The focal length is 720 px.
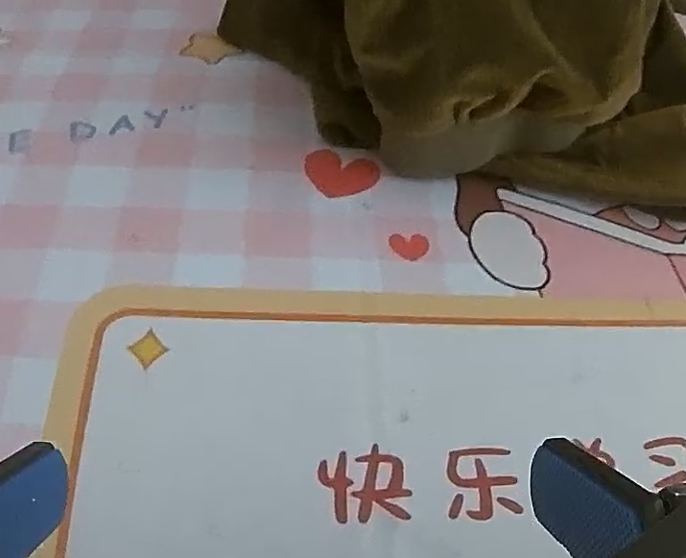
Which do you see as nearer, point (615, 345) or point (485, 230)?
point (615, 345)

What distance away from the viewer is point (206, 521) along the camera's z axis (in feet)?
0.65

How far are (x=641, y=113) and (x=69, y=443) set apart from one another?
0.994ft

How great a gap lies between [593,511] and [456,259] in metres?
0.18

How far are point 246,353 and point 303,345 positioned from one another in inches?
0.80

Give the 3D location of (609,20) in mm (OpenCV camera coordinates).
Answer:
(109, -103, 262)

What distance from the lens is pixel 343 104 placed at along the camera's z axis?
1.048 feet

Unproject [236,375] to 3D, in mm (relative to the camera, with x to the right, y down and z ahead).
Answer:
(-35, 32, 235)

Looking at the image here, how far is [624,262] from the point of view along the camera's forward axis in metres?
0.29

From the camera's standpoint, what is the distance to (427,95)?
10.34 inches

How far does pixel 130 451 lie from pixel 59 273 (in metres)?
0.08

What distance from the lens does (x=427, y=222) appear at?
297mm

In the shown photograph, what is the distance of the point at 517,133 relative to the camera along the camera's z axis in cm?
30.4

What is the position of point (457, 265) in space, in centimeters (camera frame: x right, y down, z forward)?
(4.5, -0.5, 28.2)

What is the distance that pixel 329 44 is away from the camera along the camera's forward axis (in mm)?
332

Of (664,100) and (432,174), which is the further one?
(664,100)

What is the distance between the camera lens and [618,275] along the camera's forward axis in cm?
29.0

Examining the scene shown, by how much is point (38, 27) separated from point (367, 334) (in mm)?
285

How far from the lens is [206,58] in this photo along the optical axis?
1.207ft

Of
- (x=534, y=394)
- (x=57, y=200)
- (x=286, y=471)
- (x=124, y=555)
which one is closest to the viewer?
(x=124, y=555)

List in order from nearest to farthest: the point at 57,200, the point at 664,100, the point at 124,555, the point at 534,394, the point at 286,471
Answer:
the point at 124,555 < the point at 286,471 < the point at 534,394 < the point at 57,200 < the point at 664,100

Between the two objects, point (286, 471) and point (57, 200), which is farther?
point (57, 200)
